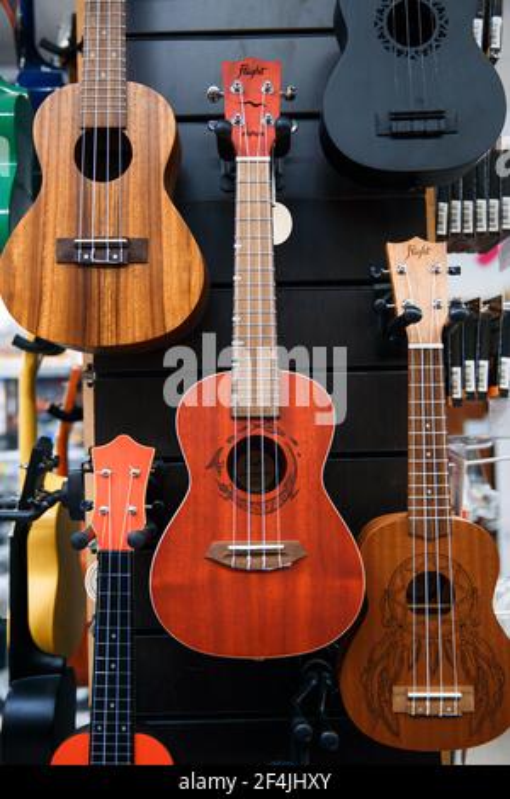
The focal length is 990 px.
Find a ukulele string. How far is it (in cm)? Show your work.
Location: (259, 313)
Edge pixels: (262, 89), (262, 568)
Apparent size = 568 - 89 = 479 px
Real size: about 52.1 cm
Depth = focal length * real size / apparent size = 990 * 52.1 / 479 = 107.7 cm
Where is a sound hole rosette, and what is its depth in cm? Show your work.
Location: (403, 594)
Edge pixels: (385, 599), (475, 589)
Apparent size = sqrt((475 - 385)^2 + (599 - 589)^2) = 91 px
Real size: about 9.5 cm
Depth = focal length * real size / apparent size = 990 * 9.5 / 91 = 103.4 cm
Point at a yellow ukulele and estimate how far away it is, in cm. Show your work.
Location: (50, 539)
Edge pixels: (29, 352), (63, 655)
Apparent size = sqrt((63 - 29)^2 + (655 - 352)^2) = 305 px
Real size: about 36.9 cm
Depth = focal length * real size / apparent size = 990 * 36.9 / 305 = 119.8 cm
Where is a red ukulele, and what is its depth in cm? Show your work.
Location: (254, 453)
Edge pixels: (254, 60), (259, 657)
Apparent size = sqrt((259 - 254)^2 + (657 - 60)^2) = 597 px
Real size: about 61.4 cm
Depth = focal length * real size / apparent size = 990 * 61.4 / 597 = 101.8 cm
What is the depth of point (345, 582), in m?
1.003
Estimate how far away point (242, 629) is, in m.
0.995
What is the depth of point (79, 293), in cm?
105.0
